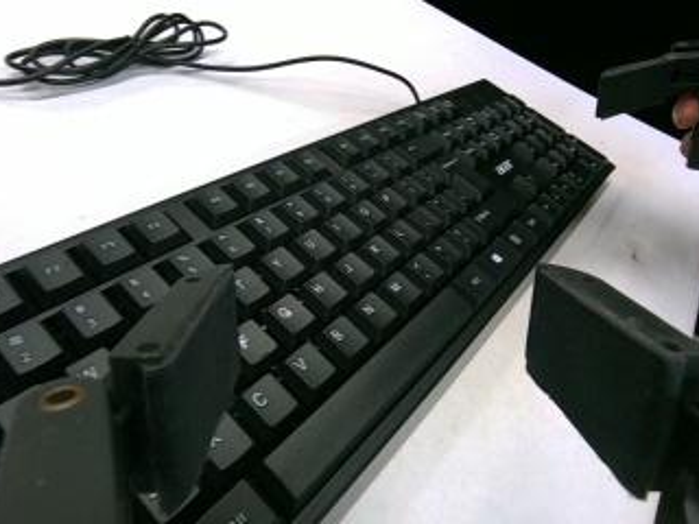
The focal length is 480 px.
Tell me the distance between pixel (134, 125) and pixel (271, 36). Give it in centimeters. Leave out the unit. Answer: 17.0
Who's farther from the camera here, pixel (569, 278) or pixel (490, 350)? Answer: pixel (490, 350)
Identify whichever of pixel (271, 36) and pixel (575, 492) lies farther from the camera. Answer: pixel (271, 36)
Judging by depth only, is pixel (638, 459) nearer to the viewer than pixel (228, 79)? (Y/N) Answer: Y
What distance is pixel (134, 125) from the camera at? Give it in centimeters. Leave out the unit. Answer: 25.3
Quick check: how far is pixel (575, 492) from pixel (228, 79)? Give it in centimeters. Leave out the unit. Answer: 29.9
